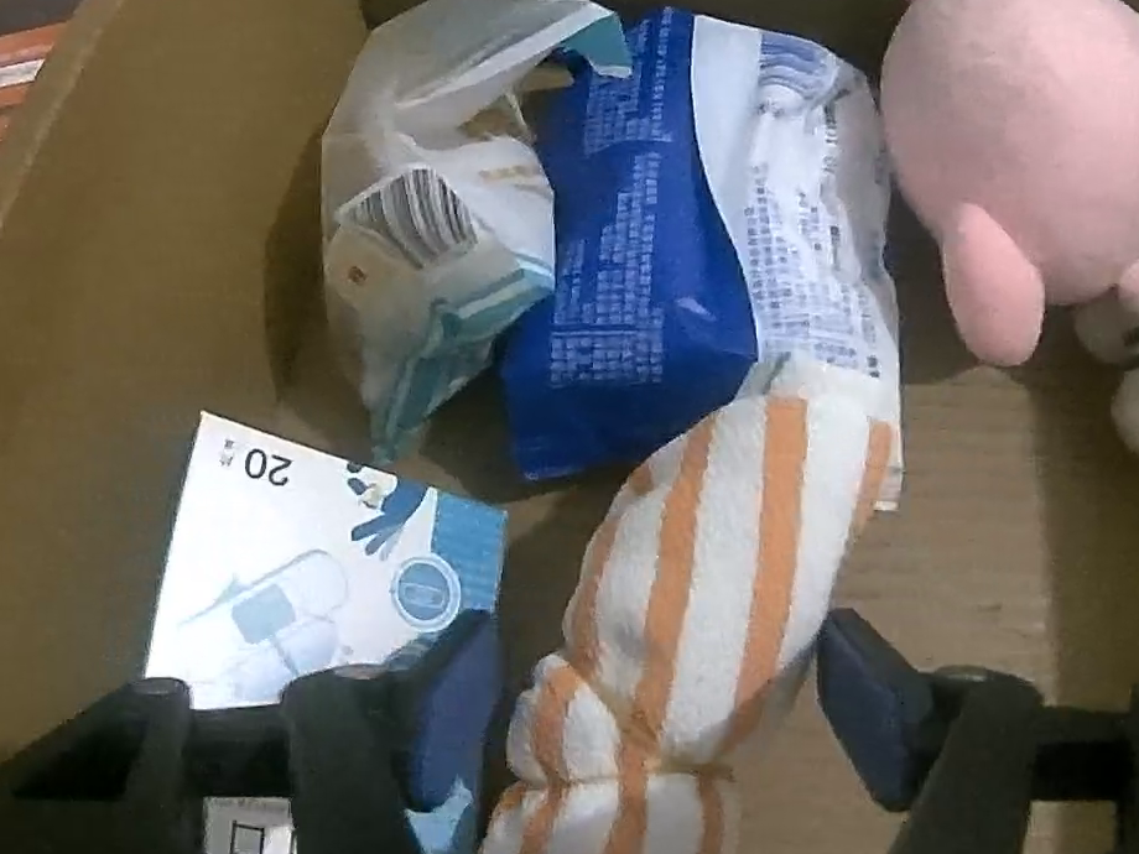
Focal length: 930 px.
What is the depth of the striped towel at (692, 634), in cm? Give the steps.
Actual size ≈ 3.6 cm
Edge pixels: (576, 590), (802, 676)
Size in the image = √((802 − 576)² + (676 − 590)²) = 242 px
Distance = focal length × actual size / size in the image = 930 × 3.6 / 242 = 13.8 cm
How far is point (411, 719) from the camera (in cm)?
9.5
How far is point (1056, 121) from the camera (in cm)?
18.3
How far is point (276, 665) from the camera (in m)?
0.155
